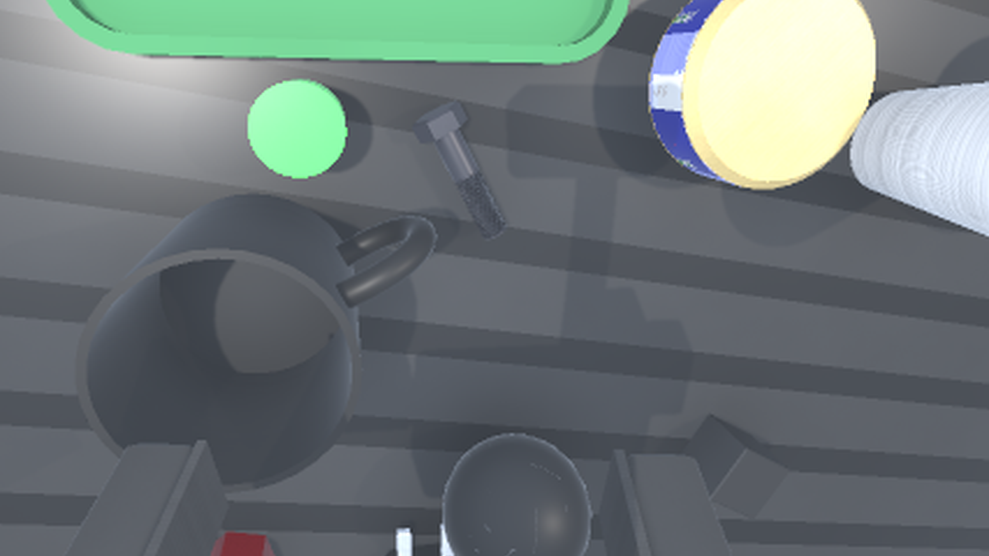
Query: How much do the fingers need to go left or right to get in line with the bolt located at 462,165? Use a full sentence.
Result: The lateral shift required before the jaws line up with the bolt located at 462,165 is 0.9 centimeters to the right.
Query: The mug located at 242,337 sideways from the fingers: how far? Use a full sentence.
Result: Measured left/right from the fingertips, the mug located at 242,337 sits 8.4 centimeters to the left.
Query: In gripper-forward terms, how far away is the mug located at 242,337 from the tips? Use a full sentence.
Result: Ignoring sideways offset, the mug located at 242,337 is ahead of the fingertips along the tool axis by 11.2 centimeters.
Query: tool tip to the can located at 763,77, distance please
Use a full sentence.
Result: The gap between the jaw tips and the can located at 763,77 is about 20.1 centimeters.
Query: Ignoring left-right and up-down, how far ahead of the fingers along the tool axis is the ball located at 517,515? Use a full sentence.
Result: The axial distance from the jaws to the ball located at 517,515 is 6.5 centimeters.
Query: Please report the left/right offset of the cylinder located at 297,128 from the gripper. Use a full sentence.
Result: I need to move sideways to line up with the cylinder located at 297,128, and the move is 4.8 centimeters to the left.
